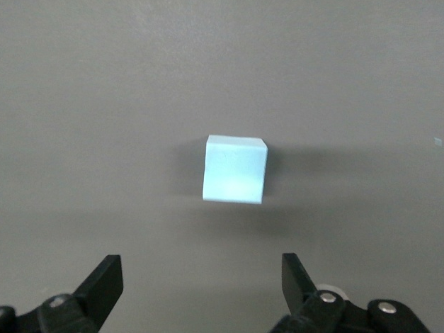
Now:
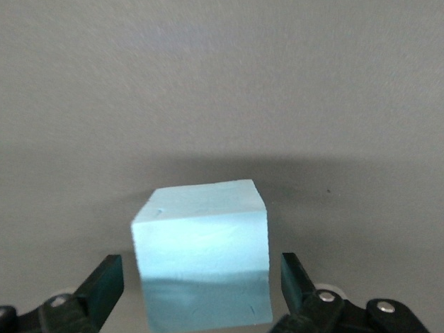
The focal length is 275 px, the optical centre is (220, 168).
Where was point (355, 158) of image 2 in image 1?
[339, 111]
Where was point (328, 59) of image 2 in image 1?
[321, 56]
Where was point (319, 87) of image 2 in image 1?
[317, 72]
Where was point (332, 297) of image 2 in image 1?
on the gripper
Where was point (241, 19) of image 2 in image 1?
[271, 38]
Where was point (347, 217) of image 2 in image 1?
[337, 145]
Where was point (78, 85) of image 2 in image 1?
[186, 81]
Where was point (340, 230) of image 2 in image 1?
[334, 154]
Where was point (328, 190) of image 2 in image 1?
[325, 130]
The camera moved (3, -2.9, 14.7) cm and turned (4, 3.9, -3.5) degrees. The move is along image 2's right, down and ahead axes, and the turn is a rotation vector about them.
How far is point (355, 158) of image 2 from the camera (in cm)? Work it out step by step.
In image 1: (339, 111)
Lens distortion: small
Without the rotation = (339, 111) rotated by (-4, -3.9, 3.5) degrees = (319, 139)
Shift in x = 319 - 355 = -36 px
Pixels from centre = 319 - 220 = 99 px
Depth = (focal length * move right - pixels from centre * move ahead) / shift = (275 * 3 - 99 * 14.7) / (-36) = (825 - 1455.3) / (-36) = -630.3 / (-36) = 17.5 cm
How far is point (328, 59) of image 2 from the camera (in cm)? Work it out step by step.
In image 1: (321, 56)
Lens distortion: small
Without the rotation = (321, 56) rotated by (-4, -3.9, 3.5) degrees = (304, 85)
Shift in y = 85 - 59 = 26 px
Pixels from centre = 85 - 168 = -83 px
Depth = (focal length * move down - pixels from centre * move ahead) / shift = (275 * (-2.9) - (-83) * 14.7) / 26 = (-797.5 - (-1220.1)) / 26 = 422.6 / 26 = 16.3 cm
